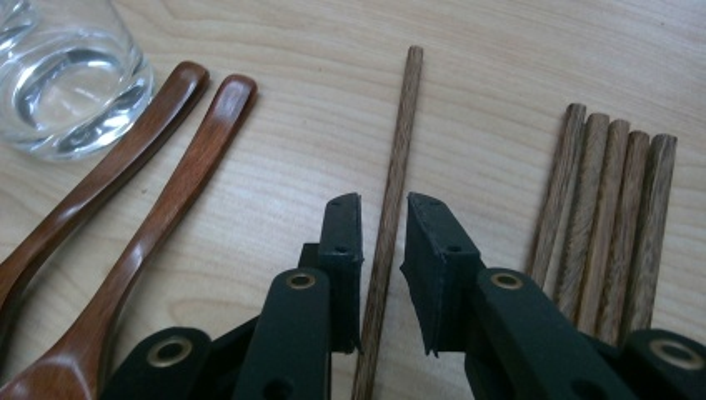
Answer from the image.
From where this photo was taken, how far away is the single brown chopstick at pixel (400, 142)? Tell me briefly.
0.14 meters from the camera.
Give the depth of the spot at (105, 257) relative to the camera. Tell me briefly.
0.13 meters.
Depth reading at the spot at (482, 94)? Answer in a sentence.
It's about 0.15 meters away.
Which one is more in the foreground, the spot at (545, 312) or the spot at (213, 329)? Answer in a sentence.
That's the spot at (545, 312).
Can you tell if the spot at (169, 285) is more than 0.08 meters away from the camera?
Yes
